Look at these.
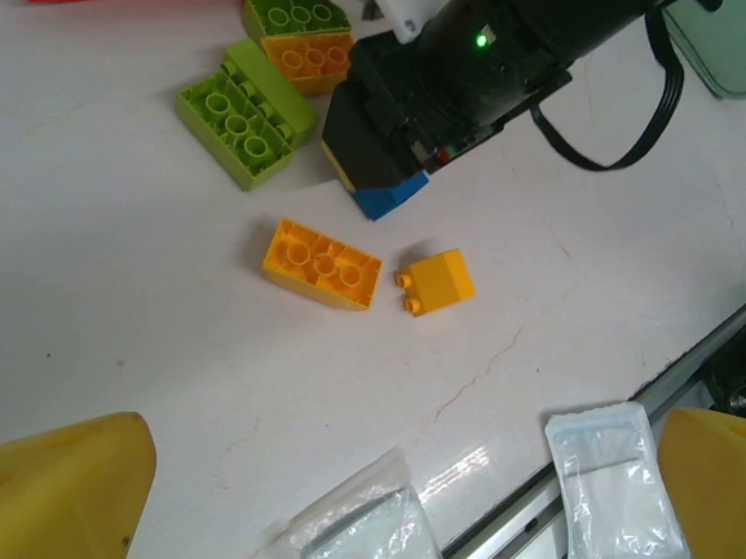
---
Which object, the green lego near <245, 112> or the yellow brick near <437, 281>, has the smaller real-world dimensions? The yellow brick.
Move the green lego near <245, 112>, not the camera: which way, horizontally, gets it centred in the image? Right.
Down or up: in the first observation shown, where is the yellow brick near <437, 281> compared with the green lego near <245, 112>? Down.
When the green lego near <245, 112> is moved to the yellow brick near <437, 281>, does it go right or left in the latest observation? Right.
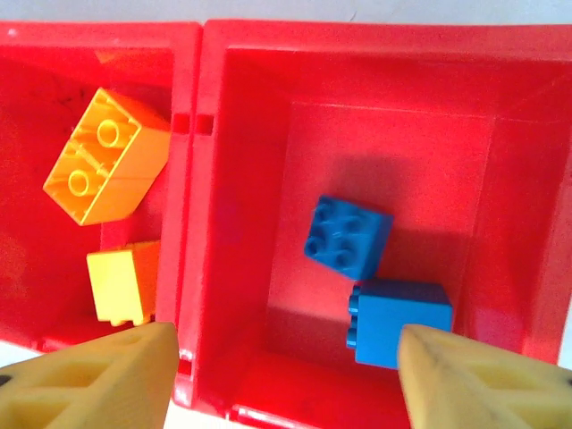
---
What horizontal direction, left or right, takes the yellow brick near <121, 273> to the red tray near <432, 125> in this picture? Right.
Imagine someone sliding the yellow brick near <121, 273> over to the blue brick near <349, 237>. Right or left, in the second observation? Right.
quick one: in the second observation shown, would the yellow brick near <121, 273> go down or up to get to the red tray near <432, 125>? Up.
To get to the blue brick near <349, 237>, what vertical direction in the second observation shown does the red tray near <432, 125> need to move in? Down.
